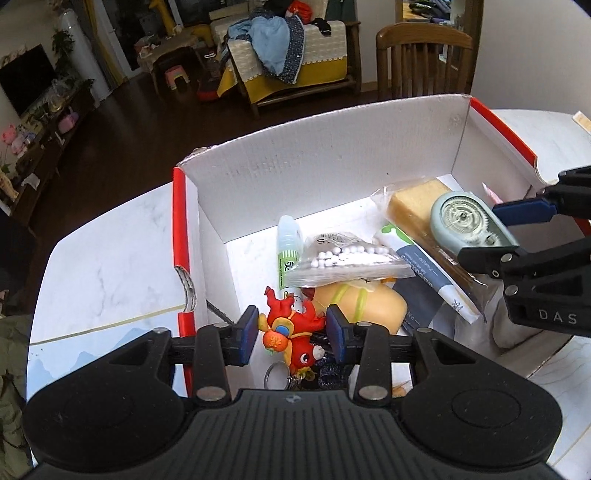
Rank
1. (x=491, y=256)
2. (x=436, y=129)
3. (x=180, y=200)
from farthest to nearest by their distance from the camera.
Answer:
(x=436, y=129), (x=180, y=200), (x=491, y=256)

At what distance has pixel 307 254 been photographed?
185 millimetres

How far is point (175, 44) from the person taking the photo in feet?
7.204

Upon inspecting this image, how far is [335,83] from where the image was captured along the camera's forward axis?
1596 mm

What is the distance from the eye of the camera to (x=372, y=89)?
171.6cm

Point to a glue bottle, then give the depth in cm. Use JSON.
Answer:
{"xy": [288, 251], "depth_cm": 23.9}

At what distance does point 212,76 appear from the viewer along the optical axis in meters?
2.025

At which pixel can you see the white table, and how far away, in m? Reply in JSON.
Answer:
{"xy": [110, 251], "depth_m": 0.303}

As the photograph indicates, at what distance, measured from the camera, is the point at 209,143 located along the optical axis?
1.655 meters

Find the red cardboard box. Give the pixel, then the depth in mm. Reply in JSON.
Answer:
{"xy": [332, 155], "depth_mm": 227}

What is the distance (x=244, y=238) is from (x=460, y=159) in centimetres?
25.1

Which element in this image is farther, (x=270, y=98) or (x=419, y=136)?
(x=270, y=98)

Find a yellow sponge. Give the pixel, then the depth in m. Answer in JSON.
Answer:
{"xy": [413, 199], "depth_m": 0.216}

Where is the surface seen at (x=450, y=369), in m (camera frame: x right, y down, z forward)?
(0.044, 0.034, 0.061)

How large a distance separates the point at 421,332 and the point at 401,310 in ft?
0.295

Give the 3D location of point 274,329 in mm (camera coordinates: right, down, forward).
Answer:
(-10, 46, 148)

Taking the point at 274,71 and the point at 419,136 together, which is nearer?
the point at 419,136

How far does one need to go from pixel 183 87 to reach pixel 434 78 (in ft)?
8.201

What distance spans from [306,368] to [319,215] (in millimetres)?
165

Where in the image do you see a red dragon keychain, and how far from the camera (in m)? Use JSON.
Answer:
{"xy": [291, 328], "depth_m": 0.148}

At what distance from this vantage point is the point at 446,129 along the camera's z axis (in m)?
0.226

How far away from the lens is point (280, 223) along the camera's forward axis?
0.858 ft
